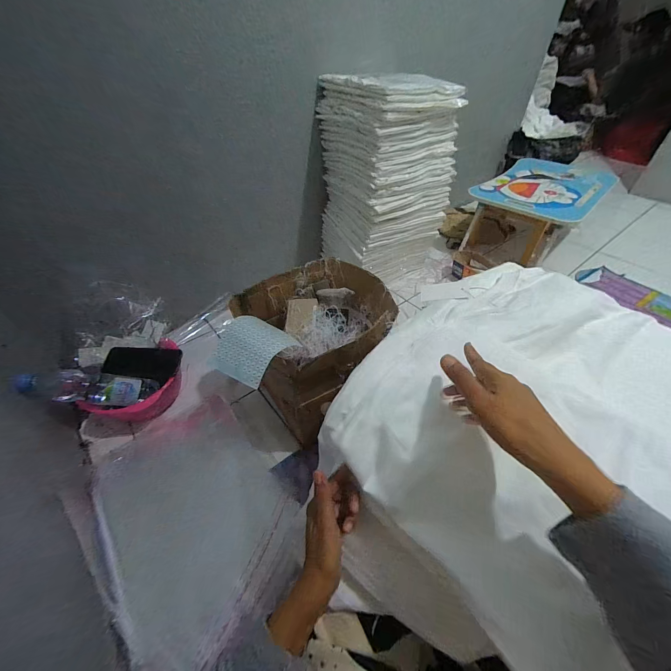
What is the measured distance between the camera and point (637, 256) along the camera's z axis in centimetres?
131.3

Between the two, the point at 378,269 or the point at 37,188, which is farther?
the point at 378,269

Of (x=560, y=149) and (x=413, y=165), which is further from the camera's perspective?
(x=560, y=149)

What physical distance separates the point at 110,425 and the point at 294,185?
41.85 inches

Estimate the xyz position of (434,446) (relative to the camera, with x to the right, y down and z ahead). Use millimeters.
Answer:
(117, 131, 356)

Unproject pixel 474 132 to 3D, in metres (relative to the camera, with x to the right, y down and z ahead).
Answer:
(0.758, -1.113, 1.642)

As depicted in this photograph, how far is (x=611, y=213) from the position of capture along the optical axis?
1.646 meters

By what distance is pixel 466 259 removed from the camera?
1.225m

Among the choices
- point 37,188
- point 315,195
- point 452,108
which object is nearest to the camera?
point 37,188

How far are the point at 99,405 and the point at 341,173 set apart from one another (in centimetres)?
92.6

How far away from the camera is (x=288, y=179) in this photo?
1228mm

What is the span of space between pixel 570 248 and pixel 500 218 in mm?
346

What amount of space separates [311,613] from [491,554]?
0.192m

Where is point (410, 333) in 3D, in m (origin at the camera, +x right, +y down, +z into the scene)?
(0.116, -0.003, 0.465)

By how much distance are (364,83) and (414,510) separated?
3.044 ft

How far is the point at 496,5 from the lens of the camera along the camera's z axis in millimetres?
1319

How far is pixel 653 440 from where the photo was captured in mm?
312

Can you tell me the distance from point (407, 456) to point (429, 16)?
1.782 metres

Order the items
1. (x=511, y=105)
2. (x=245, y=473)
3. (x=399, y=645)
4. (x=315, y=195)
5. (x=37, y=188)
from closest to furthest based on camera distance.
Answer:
(x=399, y=645)
(x=37, y=188)
(x=245, y=473)
(x=315, y=195)
(x=511, y=105)

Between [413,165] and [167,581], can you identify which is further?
[413,165]

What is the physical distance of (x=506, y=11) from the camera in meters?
1.341

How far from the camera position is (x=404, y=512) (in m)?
0.333

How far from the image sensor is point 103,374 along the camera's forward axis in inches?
25.28
